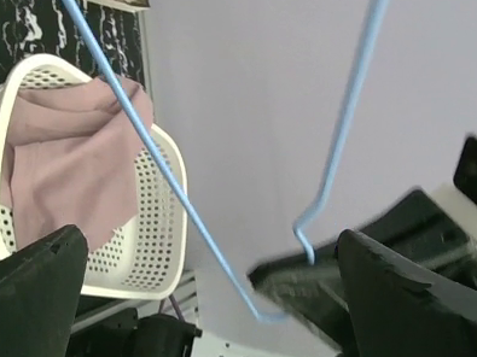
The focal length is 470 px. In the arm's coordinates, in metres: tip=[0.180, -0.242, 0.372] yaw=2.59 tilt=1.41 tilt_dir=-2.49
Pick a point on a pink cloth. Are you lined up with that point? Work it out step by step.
Pink cloth: pixel (71, 150)
Going straight down, the gripper lands: left of the image
Error right in the image ≈ 0.243 m
Error up in the image ≈ 0.162 m
Image right, in the arm's axes = (cos(yaw), sin(yaw)) = (cos(2.59), sin(2.59)) = (-0.852, 0.524)
Image up, in the arm's axes = (-sin(yaw), cos(yaw)) = (-0.524, -0.852)
Move = error right × image right + error up × image up = 0.243 × (-0.852, 0.524) + 0.162 × (-0.524, -0.852) = (-0.292, -0.011) m
Goal = tip + move = (0.180, -0.242) + (-0.292, -0.011) = (-0.112, -0.253) m
Length of the move = √((-0.292)² + (-0.011)²) = 0.292 m
Lined up (within 0.02 m)? 0.292 ≥ 0.02, so no
